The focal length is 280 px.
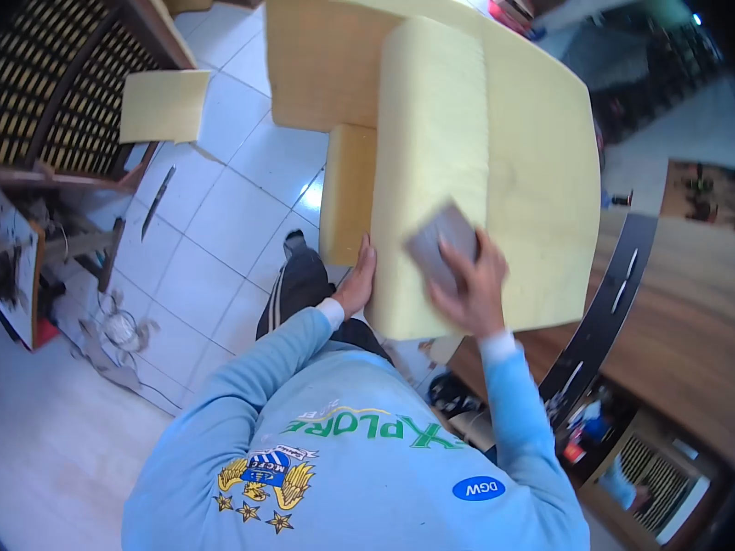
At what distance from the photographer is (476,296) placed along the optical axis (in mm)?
404

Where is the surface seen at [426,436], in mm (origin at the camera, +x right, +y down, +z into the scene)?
(66, 174, 268)

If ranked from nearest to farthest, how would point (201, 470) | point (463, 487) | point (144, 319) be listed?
point (201, 470), point (463, 487), point (144, 319)

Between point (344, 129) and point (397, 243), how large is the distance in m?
0.859

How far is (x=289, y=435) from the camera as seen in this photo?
23.0cm

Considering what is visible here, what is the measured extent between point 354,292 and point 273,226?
92.7 cm

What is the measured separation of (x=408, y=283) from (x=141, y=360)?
5.241 feet

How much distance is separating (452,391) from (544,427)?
1289 mm

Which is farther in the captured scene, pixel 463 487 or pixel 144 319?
pixel 144 319

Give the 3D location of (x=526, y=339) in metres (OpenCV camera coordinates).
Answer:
(0.643, 0.250, 0.995)

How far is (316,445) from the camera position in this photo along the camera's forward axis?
0.709 ft

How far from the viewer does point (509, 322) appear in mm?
547

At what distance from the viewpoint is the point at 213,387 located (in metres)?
0.300

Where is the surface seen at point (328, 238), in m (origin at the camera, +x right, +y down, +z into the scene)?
(-0.163, -0.156, 1.175)

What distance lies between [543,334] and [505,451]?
31.86 inches

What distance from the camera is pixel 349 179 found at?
1.128 meters

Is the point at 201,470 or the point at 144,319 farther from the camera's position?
the point at 144,319

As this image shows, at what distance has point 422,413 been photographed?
317 mm

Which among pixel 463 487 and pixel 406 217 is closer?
pixel 463 487

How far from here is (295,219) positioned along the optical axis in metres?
1.287

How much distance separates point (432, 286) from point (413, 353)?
1182mm

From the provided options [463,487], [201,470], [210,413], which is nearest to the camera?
[201,470]

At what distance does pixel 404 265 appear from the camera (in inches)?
17.74
